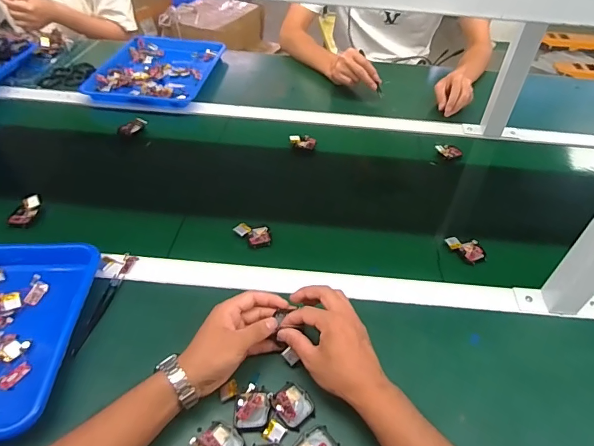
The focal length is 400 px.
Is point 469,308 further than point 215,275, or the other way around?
point 215,275

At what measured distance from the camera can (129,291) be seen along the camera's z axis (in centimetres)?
56.9

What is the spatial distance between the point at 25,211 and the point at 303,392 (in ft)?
1.667

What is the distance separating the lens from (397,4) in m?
0.320

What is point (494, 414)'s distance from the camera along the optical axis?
44.1cm

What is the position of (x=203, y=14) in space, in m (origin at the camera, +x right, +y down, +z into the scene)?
(-0.513, -1.154, 2.276)

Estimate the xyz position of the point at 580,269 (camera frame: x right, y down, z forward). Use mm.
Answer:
(350, 57, 471)

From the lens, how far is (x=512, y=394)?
0.453m

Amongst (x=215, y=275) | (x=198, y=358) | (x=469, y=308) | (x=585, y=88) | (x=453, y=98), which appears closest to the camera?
(x=198, y=358)

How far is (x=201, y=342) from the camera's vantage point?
44.5 centimetres

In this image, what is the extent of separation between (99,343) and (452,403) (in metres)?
0.431

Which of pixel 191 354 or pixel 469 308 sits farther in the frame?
pixel 469 308

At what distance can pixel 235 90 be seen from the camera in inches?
38.63

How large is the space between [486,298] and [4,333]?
61.2 centimetres

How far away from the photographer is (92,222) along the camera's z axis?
683mm

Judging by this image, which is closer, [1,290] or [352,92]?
[1,290]

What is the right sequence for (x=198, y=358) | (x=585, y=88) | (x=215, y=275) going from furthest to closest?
(x=585, y=88), (x=215, y=275), (x=198, y=358)

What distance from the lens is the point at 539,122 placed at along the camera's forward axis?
106.8 centimetres

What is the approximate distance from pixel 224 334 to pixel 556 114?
104.7 centimetres

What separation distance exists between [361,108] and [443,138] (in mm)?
201

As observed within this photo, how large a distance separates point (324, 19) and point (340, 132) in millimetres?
422

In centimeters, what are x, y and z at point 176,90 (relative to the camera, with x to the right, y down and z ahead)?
(-25.7, -28.4, 88.9)

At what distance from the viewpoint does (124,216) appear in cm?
70.4
